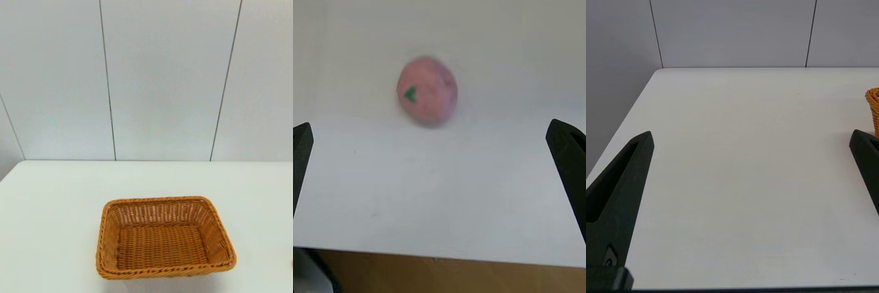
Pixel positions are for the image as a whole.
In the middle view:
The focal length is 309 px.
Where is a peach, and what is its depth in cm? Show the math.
Position in the image: (427, 90)
Edge pixels: (404, 67), (452, 115)
Apparent size = sqrt((452 - 404)^2 + (115 - 67)^2) = 68 px
Physical size ≈ 7.9 cm
Depth = focal length * physical size / apparent size = 309 * 7.9 / 68 = 35.9 cm
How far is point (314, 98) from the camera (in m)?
0.37
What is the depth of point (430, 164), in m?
0.35
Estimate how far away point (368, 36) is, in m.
0.40
